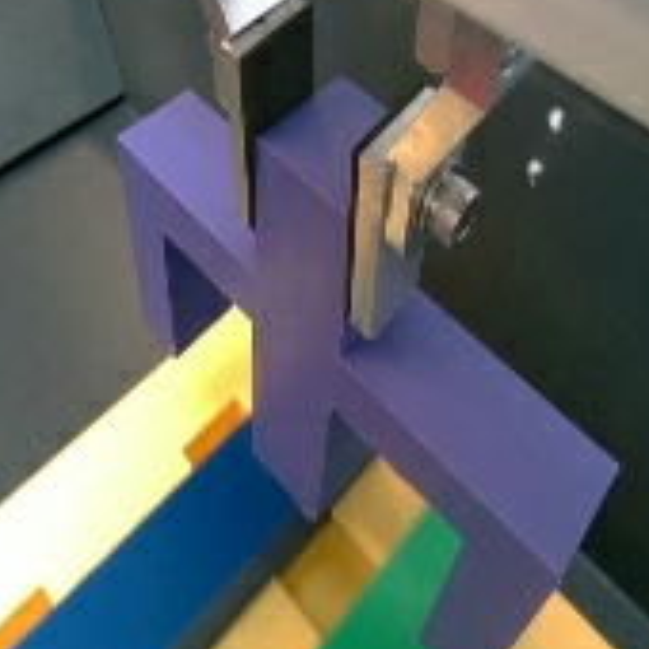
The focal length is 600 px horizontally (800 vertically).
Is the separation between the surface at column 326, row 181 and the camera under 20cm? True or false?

True

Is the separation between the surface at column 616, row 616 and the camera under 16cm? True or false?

False

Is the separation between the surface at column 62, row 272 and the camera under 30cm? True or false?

False

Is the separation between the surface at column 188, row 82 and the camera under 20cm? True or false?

False

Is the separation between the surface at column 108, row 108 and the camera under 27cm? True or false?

False

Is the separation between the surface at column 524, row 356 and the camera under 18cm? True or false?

False

